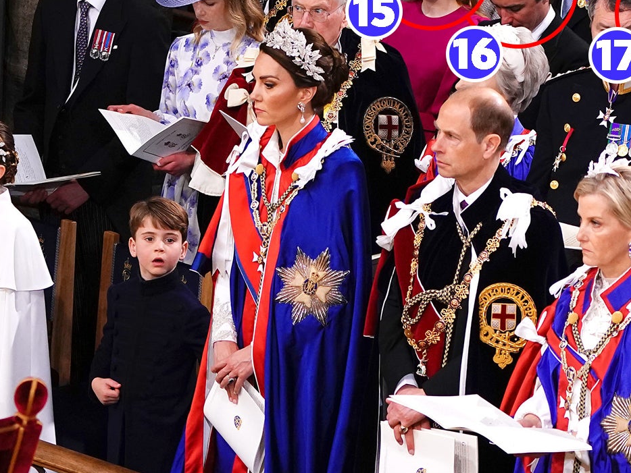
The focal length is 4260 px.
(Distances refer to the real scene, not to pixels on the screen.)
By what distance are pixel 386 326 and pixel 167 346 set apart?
1.41 meters

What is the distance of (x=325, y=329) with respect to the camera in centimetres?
1265

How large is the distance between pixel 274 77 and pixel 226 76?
307 centimetres

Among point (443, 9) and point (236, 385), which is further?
point (443, 9)

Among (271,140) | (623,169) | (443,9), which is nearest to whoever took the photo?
(623,169)

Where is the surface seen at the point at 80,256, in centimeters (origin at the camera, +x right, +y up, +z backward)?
(-89, -8, -1624)

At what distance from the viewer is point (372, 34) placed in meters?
14.7

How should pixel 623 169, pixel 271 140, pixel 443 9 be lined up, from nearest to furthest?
1. pixel 623 169
2. pixel 271 140
3. pixel 443 9

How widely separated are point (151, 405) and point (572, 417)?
2.69 metres

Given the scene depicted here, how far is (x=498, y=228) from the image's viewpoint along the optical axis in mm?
11701

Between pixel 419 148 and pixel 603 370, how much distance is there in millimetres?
3807

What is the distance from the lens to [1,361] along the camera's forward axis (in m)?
13.9

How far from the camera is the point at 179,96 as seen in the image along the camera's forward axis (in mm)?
15804

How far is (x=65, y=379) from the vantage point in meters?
15.5

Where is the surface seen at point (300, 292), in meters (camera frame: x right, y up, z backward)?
(-0.04, -0.17, -12.66)

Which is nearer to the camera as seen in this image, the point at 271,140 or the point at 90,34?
the point at 271,140

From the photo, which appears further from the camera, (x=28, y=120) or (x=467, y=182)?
(x=28, y=120)

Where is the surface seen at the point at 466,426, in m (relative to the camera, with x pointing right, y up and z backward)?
(0.38, -0.48, -10.74)

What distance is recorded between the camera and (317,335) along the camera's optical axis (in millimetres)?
12638

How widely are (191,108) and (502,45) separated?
1.76 meters

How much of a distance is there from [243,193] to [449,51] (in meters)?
1.54

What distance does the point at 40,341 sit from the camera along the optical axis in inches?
554

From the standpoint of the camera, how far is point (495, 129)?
11.7m
